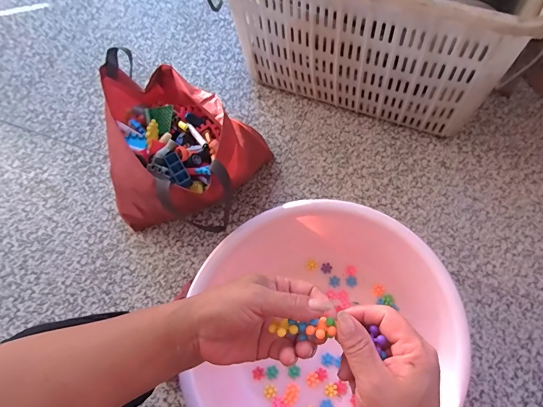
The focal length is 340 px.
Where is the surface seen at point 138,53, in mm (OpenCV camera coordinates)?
(-407, -461, 1169)

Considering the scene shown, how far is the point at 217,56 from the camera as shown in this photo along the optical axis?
44.60 inches

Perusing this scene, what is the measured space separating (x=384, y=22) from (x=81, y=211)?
2.739 ft

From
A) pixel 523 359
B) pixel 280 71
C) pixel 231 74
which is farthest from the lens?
pixel 231 74

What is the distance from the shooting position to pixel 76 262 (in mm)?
874

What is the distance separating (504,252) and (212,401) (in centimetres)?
72.9

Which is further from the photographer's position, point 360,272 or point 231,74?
point 231,74

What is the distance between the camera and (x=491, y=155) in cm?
87.4

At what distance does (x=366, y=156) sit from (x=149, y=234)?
59.0cm

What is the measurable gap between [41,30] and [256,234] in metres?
1.110

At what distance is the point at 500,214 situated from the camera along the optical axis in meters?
0.798

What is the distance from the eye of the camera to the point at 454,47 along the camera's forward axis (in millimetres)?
665

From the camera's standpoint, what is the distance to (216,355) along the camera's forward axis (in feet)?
0.926

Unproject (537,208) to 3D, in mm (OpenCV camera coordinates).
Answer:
(662, 13, 793)

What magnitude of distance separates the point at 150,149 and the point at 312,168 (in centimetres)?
39.7

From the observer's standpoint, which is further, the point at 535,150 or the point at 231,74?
the point at 231,74

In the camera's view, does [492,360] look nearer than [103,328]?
No

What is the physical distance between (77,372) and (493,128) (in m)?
1.052

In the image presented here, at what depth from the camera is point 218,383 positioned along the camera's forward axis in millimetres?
675

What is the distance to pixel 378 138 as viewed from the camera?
3.056ft

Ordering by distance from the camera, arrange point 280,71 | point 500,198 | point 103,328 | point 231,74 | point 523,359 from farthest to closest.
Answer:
point 231,74 > point 280,71 > point 500,198 > point 523,359 > point 103,328

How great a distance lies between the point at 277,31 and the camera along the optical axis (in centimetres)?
83.5

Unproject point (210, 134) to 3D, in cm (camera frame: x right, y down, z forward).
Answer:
(-12.3, -14.2, 75.6)
